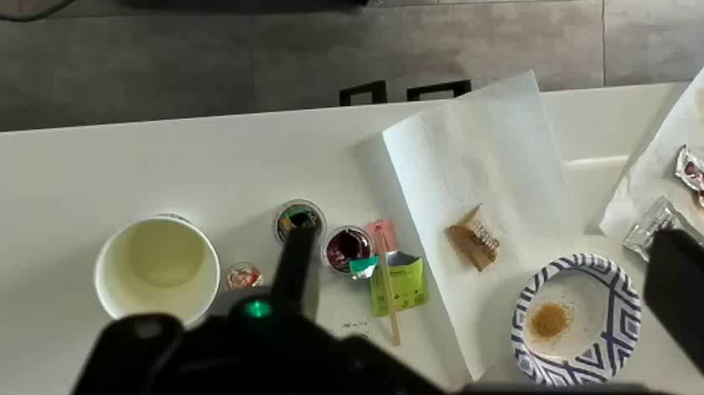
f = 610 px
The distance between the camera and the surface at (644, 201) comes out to 2ft.
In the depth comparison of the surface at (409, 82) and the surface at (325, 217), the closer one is the surface at (325, 217).
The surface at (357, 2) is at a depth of 5ft.
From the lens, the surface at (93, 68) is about 4ft away.
